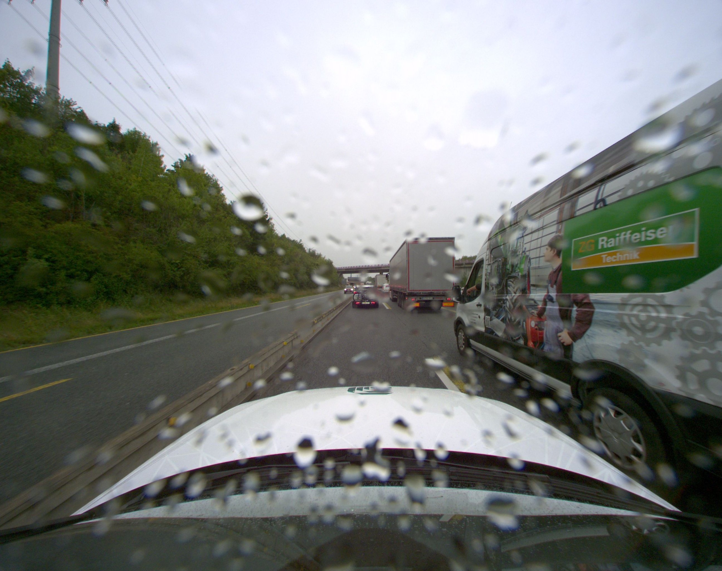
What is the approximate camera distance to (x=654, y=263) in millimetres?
1811

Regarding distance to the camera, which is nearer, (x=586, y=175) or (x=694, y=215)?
(x=694, y=215)

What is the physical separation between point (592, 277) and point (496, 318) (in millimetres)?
1895

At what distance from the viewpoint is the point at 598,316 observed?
88.6 inches

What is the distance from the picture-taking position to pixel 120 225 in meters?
16.7

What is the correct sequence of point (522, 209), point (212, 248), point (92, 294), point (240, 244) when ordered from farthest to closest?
1. point (240, 244)
2. point (212, 248)
3. point (92, 294)
4. point (522, 209)

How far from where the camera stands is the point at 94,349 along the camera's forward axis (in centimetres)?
677

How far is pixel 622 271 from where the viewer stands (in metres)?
2.04

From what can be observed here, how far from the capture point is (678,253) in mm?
1671

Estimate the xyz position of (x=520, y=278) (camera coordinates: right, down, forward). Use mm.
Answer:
(1964, -66, 3444)

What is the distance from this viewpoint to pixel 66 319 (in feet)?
32.8

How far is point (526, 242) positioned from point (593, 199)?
1018 mm

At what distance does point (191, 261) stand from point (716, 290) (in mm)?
21896

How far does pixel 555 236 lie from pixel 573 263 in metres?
0.42

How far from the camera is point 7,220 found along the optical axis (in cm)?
972

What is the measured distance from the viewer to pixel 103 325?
989cm

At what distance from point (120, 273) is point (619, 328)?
18044 millimetres

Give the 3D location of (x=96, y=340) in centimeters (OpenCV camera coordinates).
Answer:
(-794, 164, 796)

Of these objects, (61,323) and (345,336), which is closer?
(345,336)

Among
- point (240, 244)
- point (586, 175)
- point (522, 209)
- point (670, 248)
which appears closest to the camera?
point (670, 248)

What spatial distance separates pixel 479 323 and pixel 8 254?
16083 mm

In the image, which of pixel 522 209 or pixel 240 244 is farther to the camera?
pixel 240 244

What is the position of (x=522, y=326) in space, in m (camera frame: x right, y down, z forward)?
(1.95, 0.52, 3.37)
